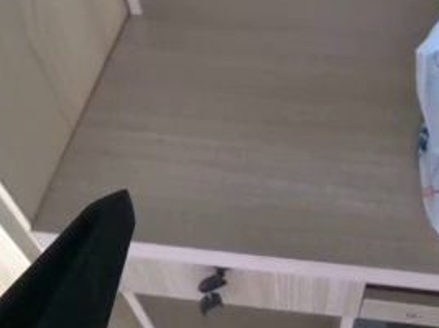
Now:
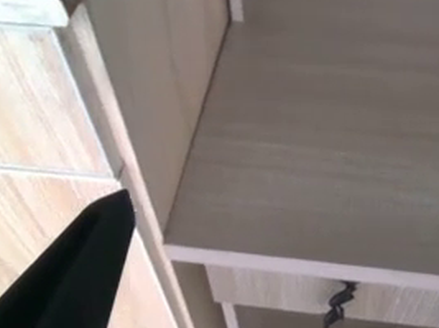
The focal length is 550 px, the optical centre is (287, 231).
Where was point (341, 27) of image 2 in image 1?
[239, 18]
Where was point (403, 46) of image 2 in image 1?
[298, 36]
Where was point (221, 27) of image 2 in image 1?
[117, 20]
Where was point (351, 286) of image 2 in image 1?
[220, 271]
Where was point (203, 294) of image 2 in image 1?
hidden
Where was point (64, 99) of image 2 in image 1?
out of view
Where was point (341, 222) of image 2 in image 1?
[208, 208]
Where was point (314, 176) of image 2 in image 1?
[189, 164]
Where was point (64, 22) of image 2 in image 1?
out of view
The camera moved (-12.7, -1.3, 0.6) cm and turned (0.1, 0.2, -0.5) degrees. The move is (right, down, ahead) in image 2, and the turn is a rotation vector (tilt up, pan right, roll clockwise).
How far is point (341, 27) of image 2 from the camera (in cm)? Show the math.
Same point in image 1: (239, 18)
Lens distortion: small
With the camera's turn undone = (239, 18) rotated by (-0.1, -0.2, 0.5) degrees = (239, 19)
Parallax in x = 239 - 341 = -102 px
Pixels from centre = 239 - 287 = -48 px
Depth = (focal length × move right - pixels from centre × move ahead) / parallax = (550 × (-12.7) - (-48) × 0.6) / (-102) = (-6985 - (-28.8)) / (-102) = -6956.2 / (-102) = 68.2 cm
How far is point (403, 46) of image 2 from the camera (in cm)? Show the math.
Same point in image 1: (298, 36)
Lens distortion: small
With the camera's turn undone = (298, 36) rotated by (-0.1, -0.2, 0.5) degrees = (298, 37)
Parallax in x = 298 - 403 = -105 px
Pixels from centre = 298 - 287 = 11 px
Depth = (focal length × move right - pixels from centre × move ahead) / parallax = (550 × (-12.7) - 11 × 0.6) / (-105) = (-6985 - 6.6) / (-105) = -6991.6 / (-105) = 66.6 cm
